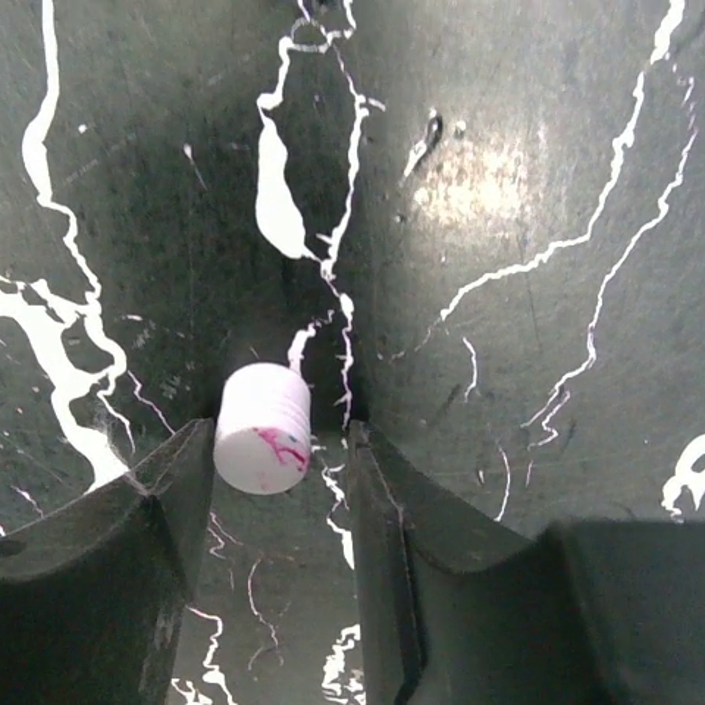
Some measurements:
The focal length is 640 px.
Operator: Whats the length of the separate white cap seen at (265, 407)
Answer in a sentence.
Robot: The longest measurement of the separate white cap seen at (265, 407) is around 2.8 cm.
Operator: How broad is the separate white cap seen at (265, 407)? Answer in a sentence.
Robot: The real width of the separate white cap seen at (265, 407) is roughly 1.9 cm.
